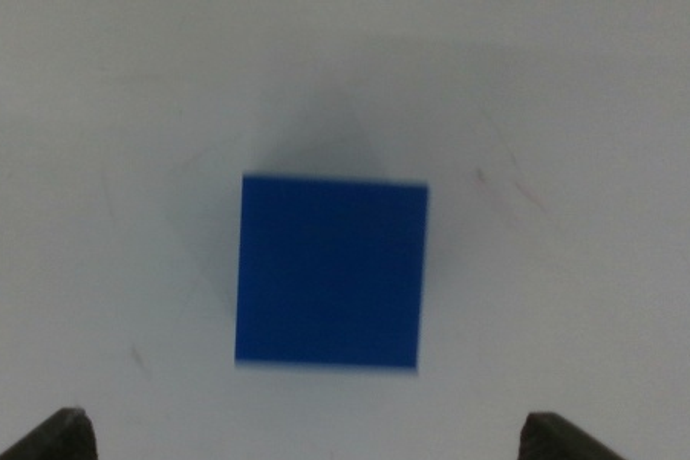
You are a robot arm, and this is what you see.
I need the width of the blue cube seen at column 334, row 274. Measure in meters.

0.050 m

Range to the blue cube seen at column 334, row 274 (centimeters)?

18.6 cm

